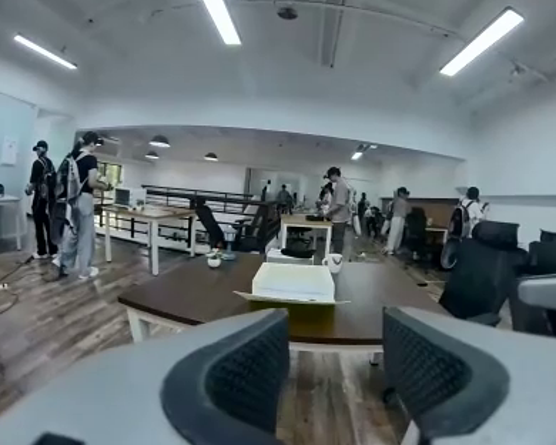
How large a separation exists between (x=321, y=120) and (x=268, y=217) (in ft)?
6.429

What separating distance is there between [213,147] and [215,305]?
5.154 meters

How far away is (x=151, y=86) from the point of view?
3.519 m

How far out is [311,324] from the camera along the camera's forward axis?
0.654m

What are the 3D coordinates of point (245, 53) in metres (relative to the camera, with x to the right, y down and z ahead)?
(-0.706, -2.867, 3.150)

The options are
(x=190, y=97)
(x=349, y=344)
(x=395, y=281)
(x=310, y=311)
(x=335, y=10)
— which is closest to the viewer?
(x=349, y=344)

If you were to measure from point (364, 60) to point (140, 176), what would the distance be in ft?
20.024

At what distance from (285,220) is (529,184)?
11.827 ft

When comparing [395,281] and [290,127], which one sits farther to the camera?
[290,127]

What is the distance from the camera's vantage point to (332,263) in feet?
3.623

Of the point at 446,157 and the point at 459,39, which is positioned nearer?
the point at 459,39

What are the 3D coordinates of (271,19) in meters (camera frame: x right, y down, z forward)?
(-0.265, -2.784, 2.295)

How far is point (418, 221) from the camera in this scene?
3.396 m

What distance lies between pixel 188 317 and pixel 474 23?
11.357ft

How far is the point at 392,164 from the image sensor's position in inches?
182.20

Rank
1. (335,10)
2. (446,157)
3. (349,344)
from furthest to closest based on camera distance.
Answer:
(446,157), (335,10), (349,344)

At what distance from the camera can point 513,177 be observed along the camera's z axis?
1728 millimetres

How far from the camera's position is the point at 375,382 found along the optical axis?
3.719 feet

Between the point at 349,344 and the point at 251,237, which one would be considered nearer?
the point at 349,344

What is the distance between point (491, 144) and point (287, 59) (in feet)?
12.111

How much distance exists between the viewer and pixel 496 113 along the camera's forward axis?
6.302ft

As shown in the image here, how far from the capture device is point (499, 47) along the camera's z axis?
107.8 cm

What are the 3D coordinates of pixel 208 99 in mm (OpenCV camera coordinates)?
(-1263, -2046, 3377)
